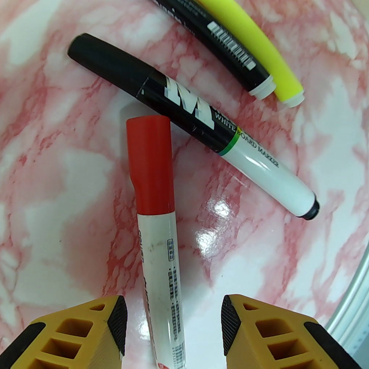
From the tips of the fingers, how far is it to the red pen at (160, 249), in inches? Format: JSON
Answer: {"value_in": 0.8}
